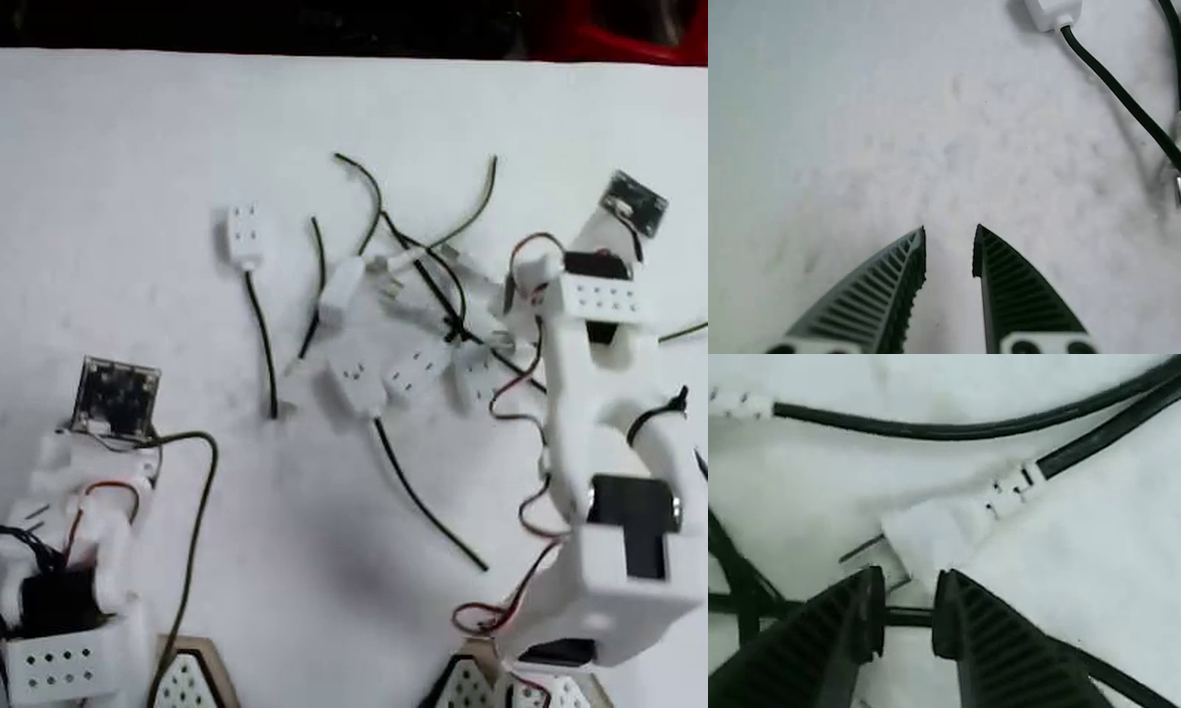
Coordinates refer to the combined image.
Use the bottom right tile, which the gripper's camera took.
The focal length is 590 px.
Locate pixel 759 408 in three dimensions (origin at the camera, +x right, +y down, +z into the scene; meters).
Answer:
(-0.047, -0.031, 0.148)

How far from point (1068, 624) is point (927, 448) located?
0.057m

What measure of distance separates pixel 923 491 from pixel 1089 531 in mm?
41

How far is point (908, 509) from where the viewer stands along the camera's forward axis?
15.0cm

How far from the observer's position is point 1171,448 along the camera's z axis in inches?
5.44

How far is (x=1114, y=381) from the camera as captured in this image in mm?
136

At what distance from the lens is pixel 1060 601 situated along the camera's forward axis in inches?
5.98

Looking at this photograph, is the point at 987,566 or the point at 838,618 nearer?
the point at 838,618

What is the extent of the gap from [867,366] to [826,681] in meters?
0.078

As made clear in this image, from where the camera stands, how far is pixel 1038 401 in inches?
5.46

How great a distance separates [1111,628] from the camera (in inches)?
5.99

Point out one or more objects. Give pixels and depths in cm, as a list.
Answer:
- two-prong plug [944,529]: 15.0 cm

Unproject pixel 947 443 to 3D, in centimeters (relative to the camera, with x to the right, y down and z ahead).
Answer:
(0.1, -2.1, 14.4)

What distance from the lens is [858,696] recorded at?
0.551 feet

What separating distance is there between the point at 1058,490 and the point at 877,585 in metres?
0.049

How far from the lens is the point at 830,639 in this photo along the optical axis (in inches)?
4.34

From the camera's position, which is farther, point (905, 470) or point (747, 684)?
point (905, 470)

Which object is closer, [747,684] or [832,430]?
[747,684]
